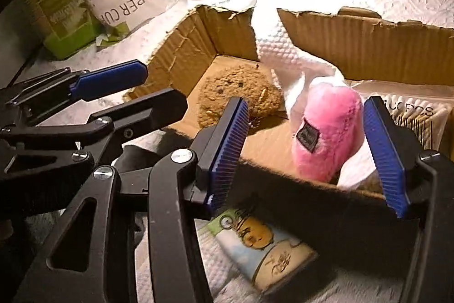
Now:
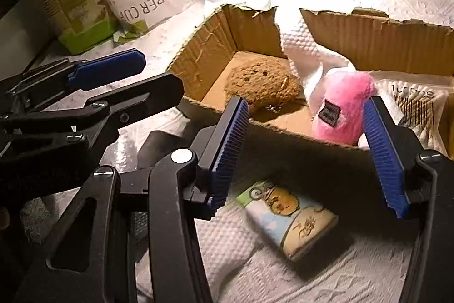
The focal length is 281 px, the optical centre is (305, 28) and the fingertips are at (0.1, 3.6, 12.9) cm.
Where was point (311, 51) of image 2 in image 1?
[291, 59]
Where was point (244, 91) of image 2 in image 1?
[217, 105]
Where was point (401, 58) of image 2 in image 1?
[397, 66]
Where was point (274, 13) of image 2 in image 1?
[251, 15]
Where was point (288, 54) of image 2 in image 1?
[265, 62]
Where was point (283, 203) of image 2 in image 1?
[256, 235]
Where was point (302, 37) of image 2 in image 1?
[281, 43]
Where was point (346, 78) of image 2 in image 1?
[327, 95]
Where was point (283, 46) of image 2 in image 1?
[259, 53]
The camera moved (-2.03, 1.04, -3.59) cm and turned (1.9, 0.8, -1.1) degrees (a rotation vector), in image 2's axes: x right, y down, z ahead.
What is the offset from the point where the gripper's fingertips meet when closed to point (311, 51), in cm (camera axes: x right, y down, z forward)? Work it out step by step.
Same point in image 1: (291, 59)
Lens distortion: small
With the camera's turn undone = (291, 59) rotated by (-1.9, -0.8, 1.1) degrees = (286, 68)
Disparity in x = 286 - 311 = -25 px
Pixels from centre = 286 - 305 = -19 px
Depth = (focal length * move right - pixels from centre * move ahead) / disparity = (281 * (-2.03) - (-19) * (-3.59)) / (-25) = (-570.43 - 68.21) / (-25) = -638.64 / (-25) = 25.5 cm
Right of the camera = (x - centre x) * depth / focal length = (311 - 305) * 25.5 / 281 = 0.5 cm
Down from the camera = (y - centre y) * depth / focal length = (51 - 28) * 25.5 / 281 = 2.1 cm
From the fingertips = (right, down, depth) - fingertips = (0.5, 2.1, 25.5) - (0.1, 3.6, 12.9) = (0.4, -1.5, 12.6) cm
Between the fingers? no
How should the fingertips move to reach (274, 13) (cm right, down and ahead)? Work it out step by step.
Same point in image 1: (251, 15)
Lens distortion: small
With the camera's turn undone = (251, 15) rotated by (-1.9, -0.8, 1.1) degrees = (247, 23)
Disparity in x = 247 - 274 = -27 px
Pixels from centre = 247 - 305 = -58 px
Depth = (focal length * move right - pixels from centre * move ahead) / disparity = (281 * (-2.03) - (-58) * (-3.59)) / (-27) = (-570.43 - 208.22) / (-27) = -778.65 / (-27) = 28.8 cm
Right of the camera = (x - centre x) * depth / focal length = (274 - 305) * 28.8 / 281 = -3.2 cm
Down from the camera = (y - centre y) * depth / focal length = (13 - 28) * 28.8 / 281 = -1.5 cm
From the fingertips = (right, down, depth) - fingertips = (-3.2, -1.5, 28.8) - (0.1, 3.6, 12.9) = (-3.3, -5.1, 15.9) cm
Between the fingers? no
